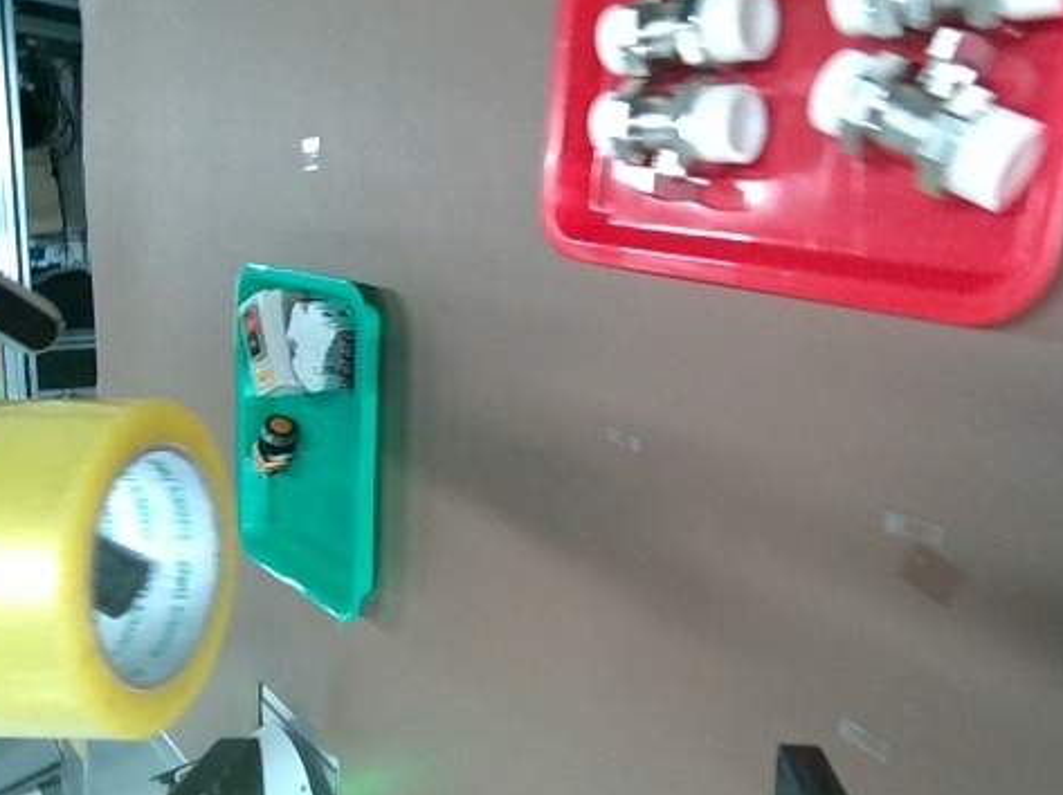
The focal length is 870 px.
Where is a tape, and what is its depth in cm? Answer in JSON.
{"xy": [3, 643], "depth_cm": 24.0}
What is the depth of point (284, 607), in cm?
101.8
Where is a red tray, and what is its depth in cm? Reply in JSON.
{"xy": [812, 223], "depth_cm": 48.0}
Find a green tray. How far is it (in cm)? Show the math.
Position in the image: (306, 519)
Edges: (299, 590), (308, 274)
Size in the image = √((308 - 299)² + (590 - 274)²) = 316 px
True size ≈ 33.1 cm
Distance = focal length · true size / size in the image = 870 · 33.1 / 316 = 91.1 cm
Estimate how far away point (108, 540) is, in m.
0.287
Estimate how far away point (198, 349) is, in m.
1.104
